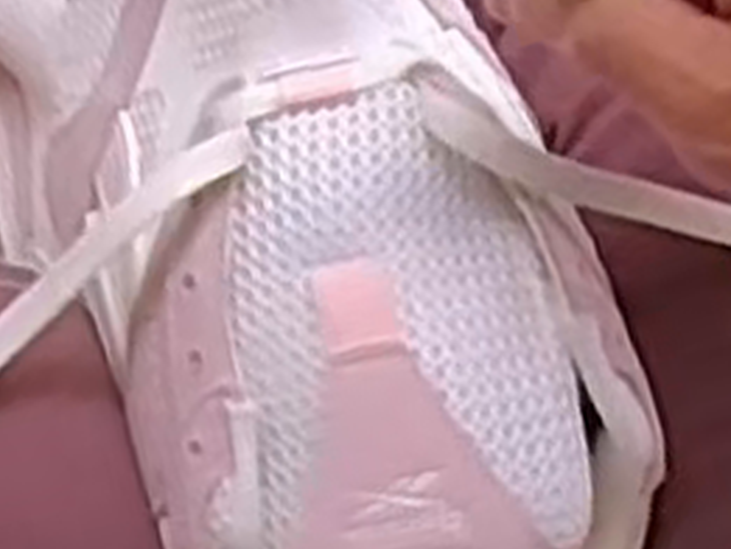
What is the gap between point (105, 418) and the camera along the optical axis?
1.346ft

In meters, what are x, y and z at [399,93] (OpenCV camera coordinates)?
(0.007, -0.038, 0.384)

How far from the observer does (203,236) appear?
38.2 cm

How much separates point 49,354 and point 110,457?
0.027 metres

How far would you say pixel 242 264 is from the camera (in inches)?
14.85

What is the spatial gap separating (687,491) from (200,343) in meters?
0.121

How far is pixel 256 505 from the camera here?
374 mm

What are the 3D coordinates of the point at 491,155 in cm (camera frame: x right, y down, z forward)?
(2.6, -2.5, 38.4)

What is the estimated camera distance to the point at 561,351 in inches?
15.03

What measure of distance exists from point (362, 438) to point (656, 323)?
0.283 feet

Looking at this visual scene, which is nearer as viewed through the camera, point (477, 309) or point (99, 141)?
point (477, 309)

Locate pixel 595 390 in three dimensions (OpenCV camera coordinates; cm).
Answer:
(4.7, 2.4, 38.3)

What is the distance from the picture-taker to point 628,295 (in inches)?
16.63

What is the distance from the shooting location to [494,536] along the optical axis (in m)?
0.368

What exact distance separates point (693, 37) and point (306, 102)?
9.7 cm

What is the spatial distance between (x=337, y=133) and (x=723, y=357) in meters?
0.105

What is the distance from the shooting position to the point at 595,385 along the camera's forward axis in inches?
15.04

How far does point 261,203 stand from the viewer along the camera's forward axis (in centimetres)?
37.9

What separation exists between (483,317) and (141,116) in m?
0.094
